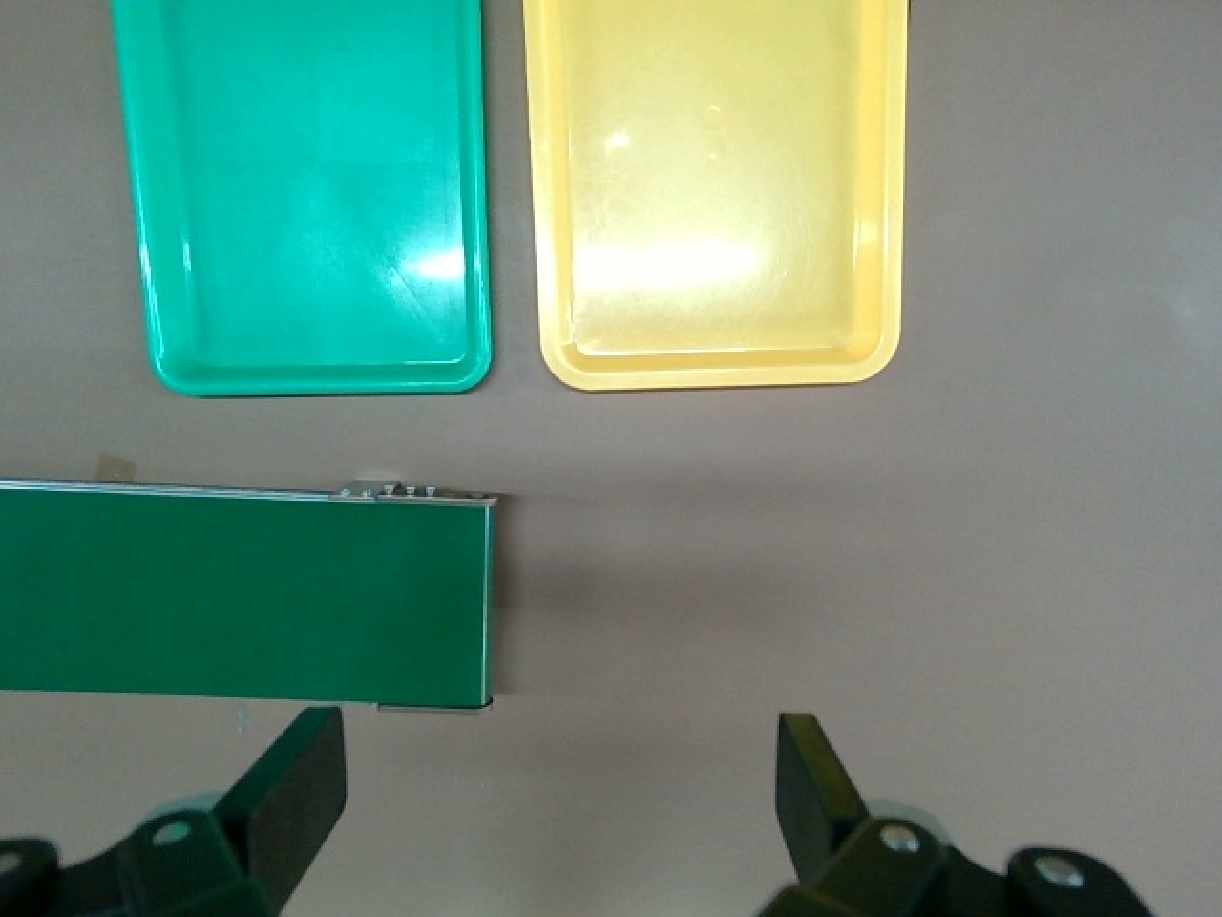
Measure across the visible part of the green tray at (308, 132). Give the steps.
Physical size: about 25.0 cm
Edges: (134, 200), (483, 189)
Apparent size = sqrt((483 - 134)^2 + (200 - 189)^2) = 349 px
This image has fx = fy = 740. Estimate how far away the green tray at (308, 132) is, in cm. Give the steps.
Depth = focal length * physical size / apparent size = 740 * 25.0 / 349 = 53.0 cm
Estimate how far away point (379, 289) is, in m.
0.558
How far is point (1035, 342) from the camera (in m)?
0.569
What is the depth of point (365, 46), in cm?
53.3
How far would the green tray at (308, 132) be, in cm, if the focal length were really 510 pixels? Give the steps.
Depth = focal length * physical size / apparent size = 510 * 25.0 / 349 = 36.5 cm
